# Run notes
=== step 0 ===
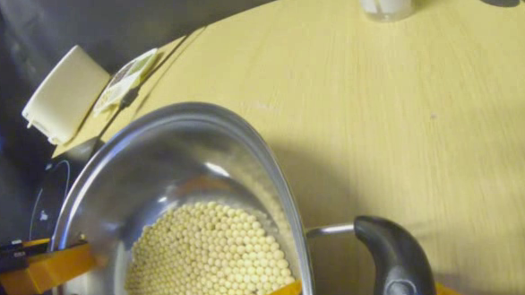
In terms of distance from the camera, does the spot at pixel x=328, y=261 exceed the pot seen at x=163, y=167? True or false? false
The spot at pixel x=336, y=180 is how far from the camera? 19.2 cm.
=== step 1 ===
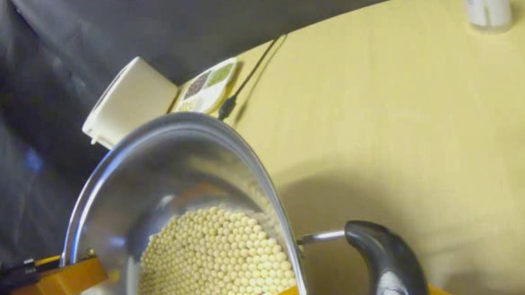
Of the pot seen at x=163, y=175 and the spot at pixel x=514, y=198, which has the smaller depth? Closer: the spot at pixel x=514, y=198
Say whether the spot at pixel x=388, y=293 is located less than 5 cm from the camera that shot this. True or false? false
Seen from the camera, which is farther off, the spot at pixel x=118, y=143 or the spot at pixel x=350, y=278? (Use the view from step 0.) The spot at pixel x=118, y=143, it's more distant.
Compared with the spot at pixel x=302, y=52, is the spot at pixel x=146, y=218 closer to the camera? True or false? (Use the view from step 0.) true
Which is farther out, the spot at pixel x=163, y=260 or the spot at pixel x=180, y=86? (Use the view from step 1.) The spot at pixel x=180, y=86 is the more distant one.
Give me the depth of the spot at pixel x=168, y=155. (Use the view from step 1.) Roughly 23.4 cm from the viewpoint.
